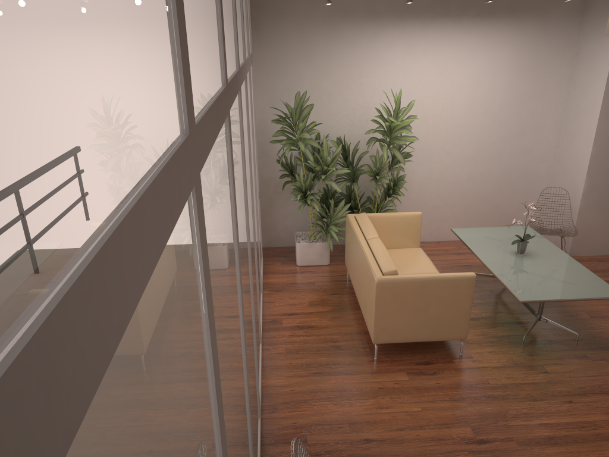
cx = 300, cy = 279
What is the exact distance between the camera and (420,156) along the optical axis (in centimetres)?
684

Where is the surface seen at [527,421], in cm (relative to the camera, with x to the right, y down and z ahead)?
(170, 107, 394)

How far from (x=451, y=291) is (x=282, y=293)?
2.10 m

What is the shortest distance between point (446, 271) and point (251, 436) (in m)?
4.41

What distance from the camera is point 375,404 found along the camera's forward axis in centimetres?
414

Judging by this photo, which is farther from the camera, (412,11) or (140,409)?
(412,11)

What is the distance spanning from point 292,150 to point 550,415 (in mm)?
3832

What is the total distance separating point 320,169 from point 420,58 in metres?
1.92

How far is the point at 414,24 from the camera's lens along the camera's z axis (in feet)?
20.3

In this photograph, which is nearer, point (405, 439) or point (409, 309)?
point (405, 439)

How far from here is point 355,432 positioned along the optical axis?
386 centimetres

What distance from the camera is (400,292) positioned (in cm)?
444

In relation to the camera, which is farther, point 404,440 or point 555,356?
point 555,356

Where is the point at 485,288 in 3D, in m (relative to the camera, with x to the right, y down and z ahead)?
(2.11, 0.10, 5.99)

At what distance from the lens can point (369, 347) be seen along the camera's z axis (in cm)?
489

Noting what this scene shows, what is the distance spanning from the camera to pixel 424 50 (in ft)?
20.7

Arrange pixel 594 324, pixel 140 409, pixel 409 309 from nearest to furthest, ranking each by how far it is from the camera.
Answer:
pixel 140 409
pixel 409 309
pixel 594 324

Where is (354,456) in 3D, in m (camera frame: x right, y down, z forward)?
(0.37, 1.23, 3.64)

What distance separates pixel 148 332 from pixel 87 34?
13.2 inches

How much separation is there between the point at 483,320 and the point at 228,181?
409cm

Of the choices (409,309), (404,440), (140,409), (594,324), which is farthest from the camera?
(594,324)

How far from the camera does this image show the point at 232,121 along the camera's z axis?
2249mm

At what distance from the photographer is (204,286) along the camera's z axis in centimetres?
112
